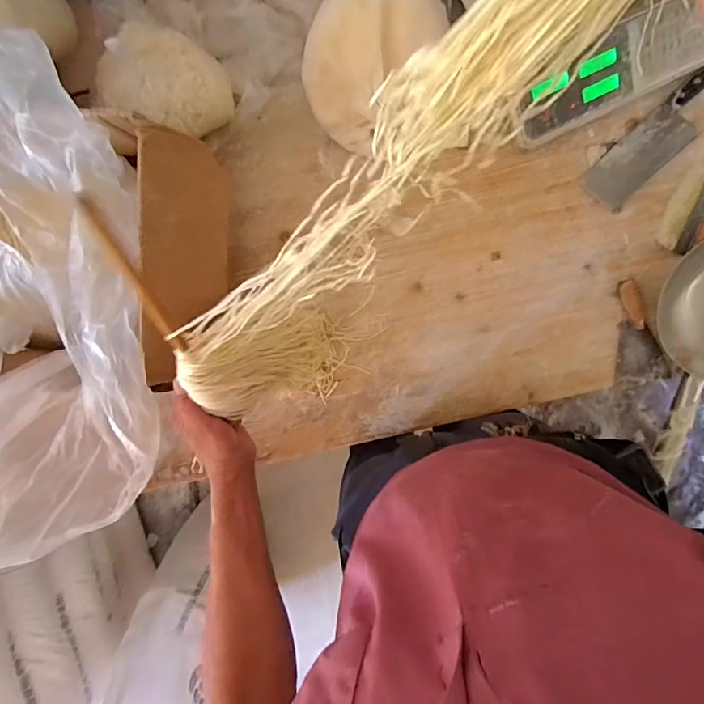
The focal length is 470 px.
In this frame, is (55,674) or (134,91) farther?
(55,674)

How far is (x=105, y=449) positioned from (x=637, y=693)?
545 mm

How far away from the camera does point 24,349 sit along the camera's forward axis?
1.862 feet

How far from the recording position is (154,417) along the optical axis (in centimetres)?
55.5

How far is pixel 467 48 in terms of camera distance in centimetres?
30.4

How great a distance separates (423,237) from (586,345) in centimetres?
31.7

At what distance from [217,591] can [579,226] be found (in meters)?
0.689

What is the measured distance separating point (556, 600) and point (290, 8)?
0.768m

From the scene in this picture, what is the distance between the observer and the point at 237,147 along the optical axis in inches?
27.78

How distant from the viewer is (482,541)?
1.091ft

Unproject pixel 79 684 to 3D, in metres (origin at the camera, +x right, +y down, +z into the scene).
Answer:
(-0.586, 0.715, 1.103)

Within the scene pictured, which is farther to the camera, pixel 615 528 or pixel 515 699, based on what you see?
pixel 615 528

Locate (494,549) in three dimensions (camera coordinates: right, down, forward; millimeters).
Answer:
(97, 131, 322)

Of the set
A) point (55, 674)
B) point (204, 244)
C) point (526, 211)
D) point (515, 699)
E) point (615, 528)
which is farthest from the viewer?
point (55, 674)

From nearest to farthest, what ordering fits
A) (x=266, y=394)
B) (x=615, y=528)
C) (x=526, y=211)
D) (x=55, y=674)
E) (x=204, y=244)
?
(x=615, y=528)
(x=204, y=244)
(x=526, y=211)
(x=266, y=394)
(x=55, y=674)

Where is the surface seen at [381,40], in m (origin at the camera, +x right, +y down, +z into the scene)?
(0.042, -0.432, 0.609)

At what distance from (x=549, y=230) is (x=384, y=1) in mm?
404

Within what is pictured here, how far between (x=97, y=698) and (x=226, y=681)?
0.935 m

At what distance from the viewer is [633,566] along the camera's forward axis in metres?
0.271

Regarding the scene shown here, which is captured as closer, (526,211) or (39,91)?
(39,91)

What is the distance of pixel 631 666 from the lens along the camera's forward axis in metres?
0.218

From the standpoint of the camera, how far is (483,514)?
370mm

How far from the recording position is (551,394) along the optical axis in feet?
2.468
